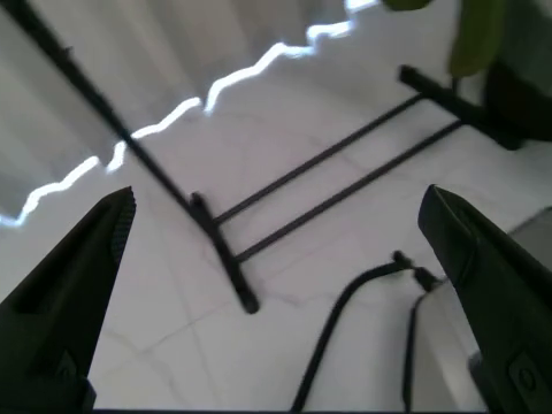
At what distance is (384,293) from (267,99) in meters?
0.758

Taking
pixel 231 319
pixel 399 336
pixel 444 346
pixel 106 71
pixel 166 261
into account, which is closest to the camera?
pixel 444 346

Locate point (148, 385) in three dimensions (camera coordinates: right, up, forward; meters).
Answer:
(-0.285, -0.402, 0.816)

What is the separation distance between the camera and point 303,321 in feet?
2.681

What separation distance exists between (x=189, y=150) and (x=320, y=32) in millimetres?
652

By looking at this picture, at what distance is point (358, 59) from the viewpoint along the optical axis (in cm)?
125.9

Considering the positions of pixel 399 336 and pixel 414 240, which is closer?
pixel 399 336

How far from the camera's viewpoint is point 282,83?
129.1 cm

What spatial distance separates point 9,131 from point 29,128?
57 millimetres

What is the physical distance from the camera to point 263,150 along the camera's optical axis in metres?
1.144

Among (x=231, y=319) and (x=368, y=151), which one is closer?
(x=231, y=319)

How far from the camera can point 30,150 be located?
1201 mm

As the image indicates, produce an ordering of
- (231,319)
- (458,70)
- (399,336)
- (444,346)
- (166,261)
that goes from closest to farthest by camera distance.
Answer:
(444,346) < (458,70) < (399,336) < (231,319) < (166,261)

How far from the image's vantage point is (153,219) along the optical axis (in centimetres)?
109.9

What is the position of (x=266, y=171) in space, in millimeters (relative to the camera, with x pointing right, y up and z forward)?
(-30, 101, 1093)

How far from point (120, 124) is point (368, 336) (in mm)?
620

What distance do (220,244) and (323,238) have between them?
255 millimetres

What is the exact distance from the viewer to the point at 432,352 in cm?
49.6

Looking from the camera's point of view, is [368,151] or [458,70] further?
[368,151]

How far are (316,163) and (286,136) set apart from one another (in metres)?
0.160

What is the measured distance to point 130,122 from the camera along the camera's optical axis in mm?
1314

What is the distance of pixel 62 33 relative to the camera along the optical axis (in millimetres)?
1036

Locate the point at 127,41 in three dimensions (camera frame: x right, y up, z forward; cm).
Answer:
(-46.7, 51.8, 114.0)
